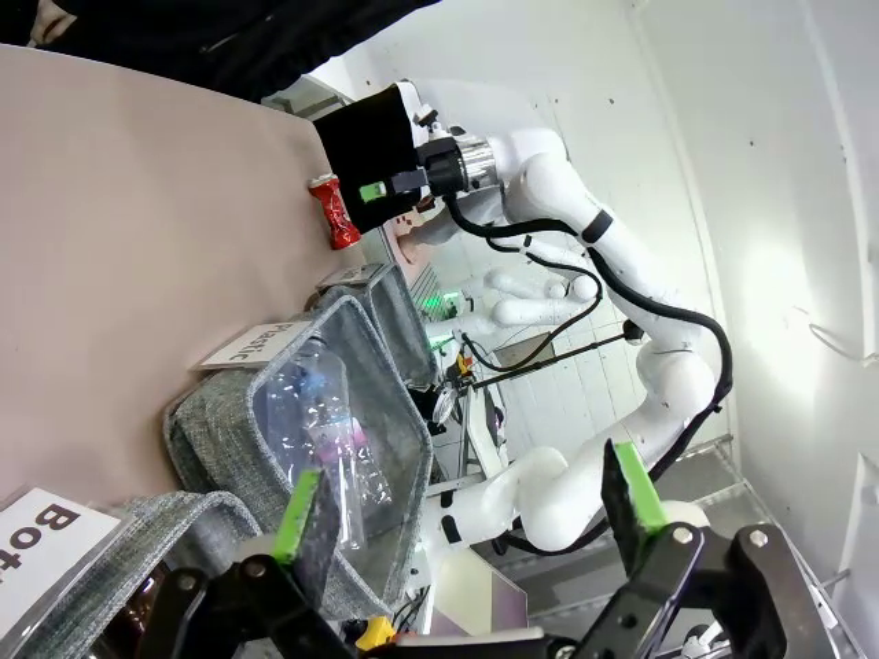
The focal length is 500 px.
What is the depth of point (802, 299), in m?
2.312
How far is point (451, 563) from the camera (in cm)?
107.1
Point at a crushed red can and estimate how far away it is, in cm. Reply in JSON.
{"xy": [324, 191], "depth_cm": 77.5}
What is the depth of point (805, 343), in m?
2.394
